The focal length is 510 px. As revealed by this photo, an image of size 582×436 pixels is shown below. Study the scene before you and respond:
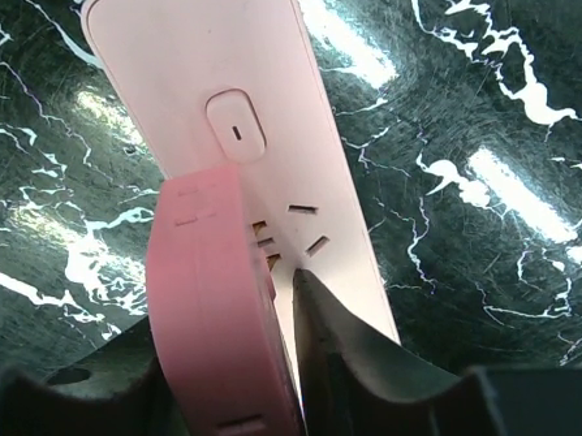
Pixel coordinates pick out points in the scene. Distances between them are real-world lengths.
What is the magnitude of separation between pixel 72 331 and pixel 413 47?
156mm

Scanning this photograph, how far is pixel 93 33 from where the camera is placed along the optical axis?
3.98 inches

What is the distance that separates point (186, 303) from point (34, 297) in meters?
0.124

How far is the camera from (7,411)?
35mm

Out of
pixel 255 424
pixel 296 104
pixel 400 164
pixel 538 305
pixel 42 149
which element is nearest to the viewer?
pixel 255 424

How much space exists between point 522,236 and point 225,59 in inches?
5.34

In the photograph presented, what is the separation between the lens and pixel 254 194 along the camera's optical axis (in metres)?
0.129

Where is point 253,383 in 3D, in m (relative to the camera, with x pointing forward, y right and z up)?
(0.083, -0.006, -0.027)

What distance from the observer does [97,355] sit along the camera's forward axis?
8.4 cm

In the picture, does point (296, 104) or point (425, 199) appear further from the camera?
point (425, 199)

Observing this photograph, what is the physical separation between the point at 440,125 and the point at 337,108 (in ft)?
0.109

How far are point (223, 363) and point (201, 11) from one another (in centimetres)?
6.8

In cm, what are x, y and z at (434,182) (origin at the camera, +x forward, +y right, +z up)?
(17.1, 4.7, 1.2)

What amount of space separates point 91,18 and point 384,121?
0.289 ft

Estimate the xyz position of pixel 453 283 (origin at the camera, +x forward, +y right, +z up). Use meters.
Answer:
(0.202, 0.063, -0.025)

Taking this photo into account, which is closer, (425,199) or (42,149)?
(42,149)

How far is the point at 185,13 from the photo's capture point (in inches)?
3.98

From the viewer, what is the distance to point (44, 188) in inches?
5.97

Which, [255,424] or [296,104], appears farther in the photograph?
[296,104]

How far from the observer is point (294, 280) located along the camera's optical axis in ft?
0.451

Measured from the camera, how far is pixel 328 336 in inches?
3.70

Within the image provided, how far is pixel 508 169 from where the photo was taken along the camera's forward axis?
6.77 inches

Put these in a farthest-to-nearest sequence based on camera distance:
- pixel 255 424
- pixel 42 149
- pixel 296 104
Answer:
pixel 42 149 → pixel 296 104 → pixel 255 424
